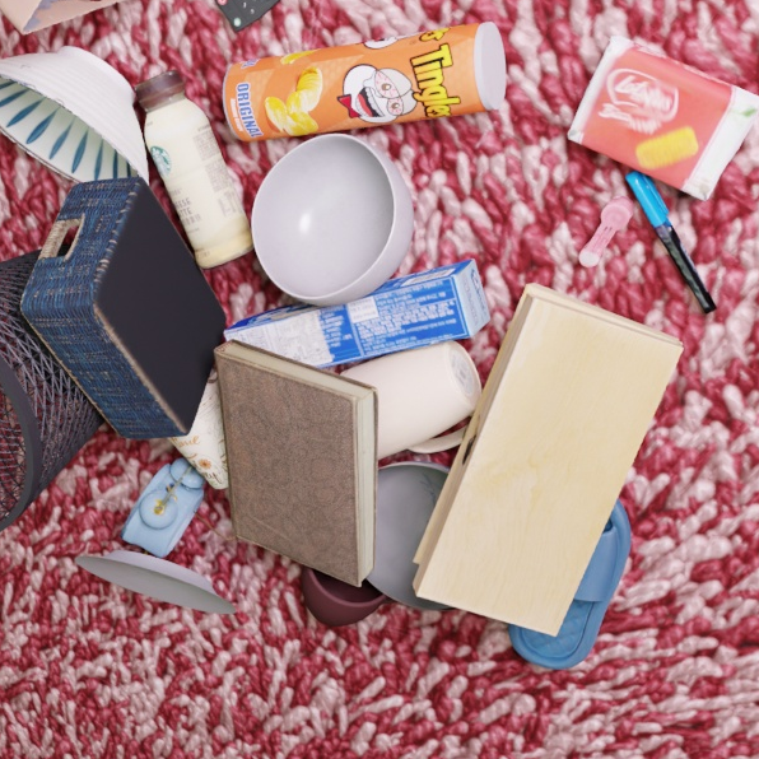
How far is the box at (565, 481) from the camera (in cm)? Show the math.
Endpoints: (607, 310), (483, 615)
Physical size ≈ 25.6 cm
Size in pixels = √((607 − 483)² + (615 − 310)²) = 329 px
Focal length ≈ 1170 px
Distance = focal length × physical size / size in pixels = 1170 × 25.6 / 329 = 91.0 cm
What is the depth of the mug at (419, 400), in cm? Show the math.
Endpoints: (377, 423), (480, 378)
Physical size ≈ 9.6 cm
Size in pixels = √((480 − 377)² + (423 − 378)²) = 112 px
Distance = focal length × physical size / size in pixels = 1170 × 9.6 / 112 = 100.3 cm
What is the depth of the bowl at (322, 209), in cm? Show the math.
Endpoints: (331, 133), (331, 305)
Physical size ≈ 13.9 cm
Size in pixels = 305 − 133 = 172 px
Distance = focal length × physical size / size in pixels = 1170 × 13.9 / 172 = 94.6 cm
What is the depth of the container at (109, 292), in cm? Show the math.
Endpoints: (58, 213), (193, 421)
Physical size ≈ 21.2 cm
Size in pixels = √((193 − 58)² + (421 − 213)²) = 248 px
Distance = focal length × physical size / size in pixels = 1170 × 21.2 / 248 = 100.0 cm
